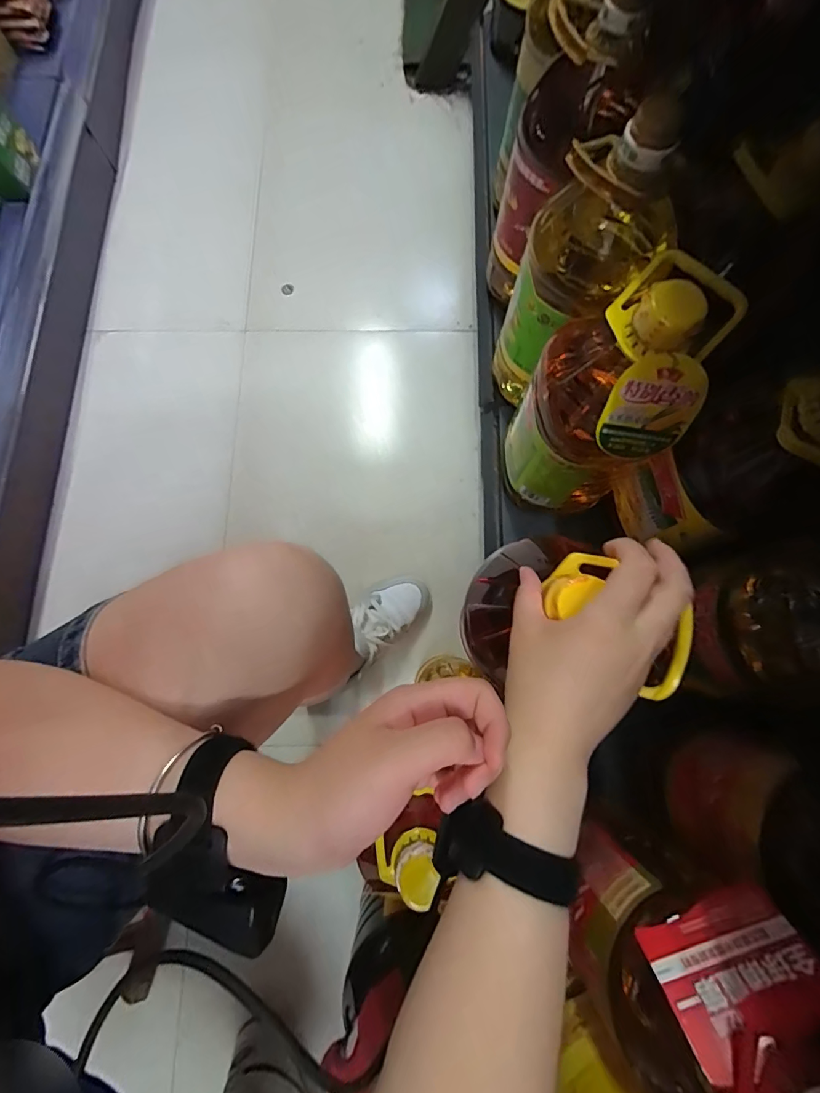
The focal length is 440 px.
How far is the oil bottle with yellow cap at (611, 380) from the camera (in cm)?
49.3
